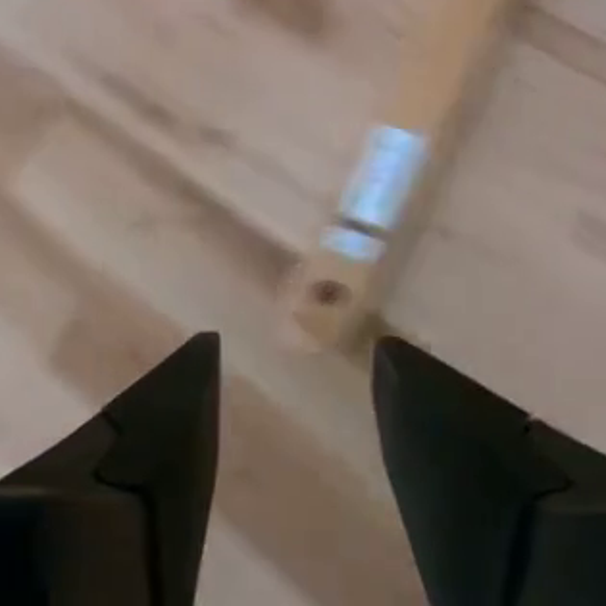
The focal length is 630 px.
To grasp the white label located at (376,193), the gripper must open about 1.7 centimeters.
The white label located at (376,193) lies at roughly 19.3 centimeters from the camera.
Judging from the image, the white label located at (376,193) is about 3.0 centimeters long.
